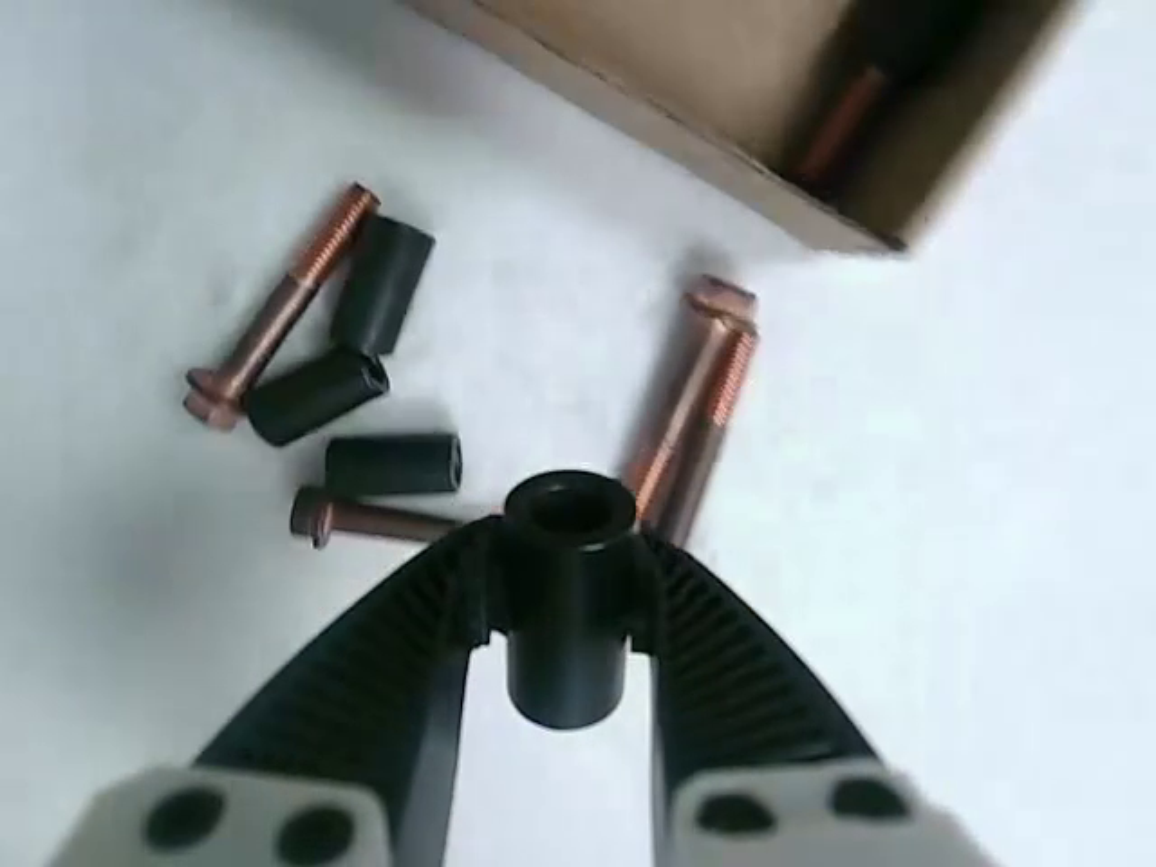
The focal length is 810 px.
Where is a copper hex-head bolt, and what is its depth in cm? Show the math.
Location: (219, 389)
Edge pixels: (198, 418), (350, 185)
Size in pixels = sqrt((350 - 198)^2 + (418 - 185)^2) = 278 px
True size: about 7.0 cm
Depth = focal length * true size / size in pixels = 810 * 7.0 / 278 = 20.4 cm
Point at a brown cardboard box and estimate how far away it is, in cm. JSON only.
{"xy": [712, 82], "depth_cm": 20.0}
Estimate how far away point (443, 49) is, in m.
0.200
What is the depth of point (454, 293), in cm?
21.5
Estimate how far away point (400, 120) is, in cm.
20.4
